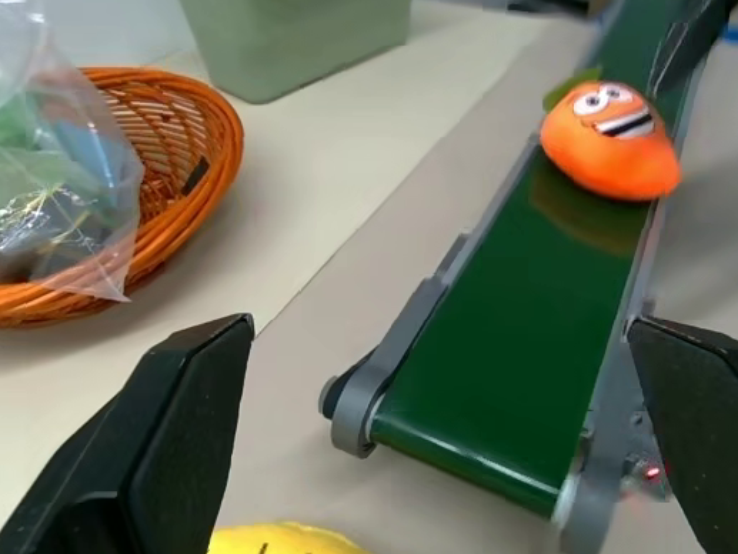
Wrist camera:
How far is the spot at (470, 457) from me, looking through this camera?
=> 0.213 meters.
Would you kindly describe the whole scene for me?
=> A small conveyor with a green belt stands on a pale surface, carrying an orange, fruit-shaped toy with a smiling face. To the left are a woven basket with a clear plastic bag in it and a pale green container. Two black gripper fingers frame the view, and part of a yellow object shows at the bottom.
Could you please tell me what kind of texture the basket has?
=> The basket has a woven, wicker-like texture.
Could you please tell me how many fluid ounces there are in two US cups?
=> There are 16 US fluid ounces in two US cups.
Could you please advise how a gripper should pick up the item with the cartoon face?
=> Grasp gently around its sides.
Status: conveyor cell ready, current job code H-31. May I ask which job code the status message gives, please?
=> H-31
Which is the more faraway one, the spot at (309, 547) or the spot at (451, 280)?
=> The spot at (451, 280).
